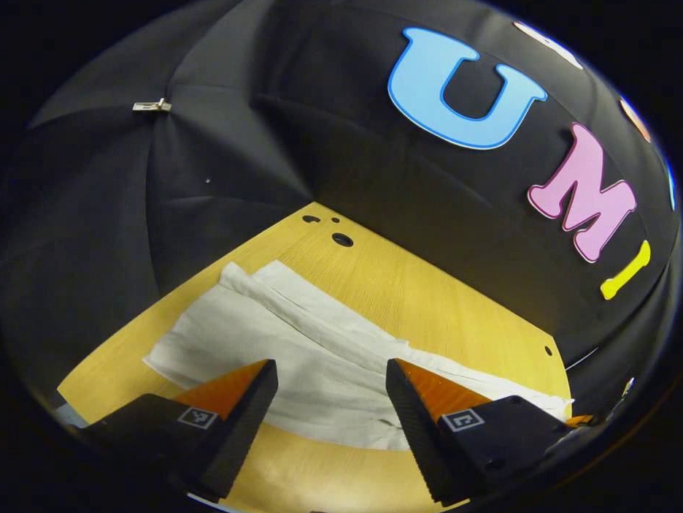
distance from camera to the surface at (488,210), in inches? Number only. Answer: 17.7
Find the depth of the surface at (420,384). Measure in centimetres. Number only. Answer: 10.1
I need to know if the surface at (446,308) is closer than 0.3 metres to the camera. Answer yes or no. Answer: No
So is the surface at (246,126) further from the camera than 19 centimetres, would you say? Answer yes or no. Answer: Yes
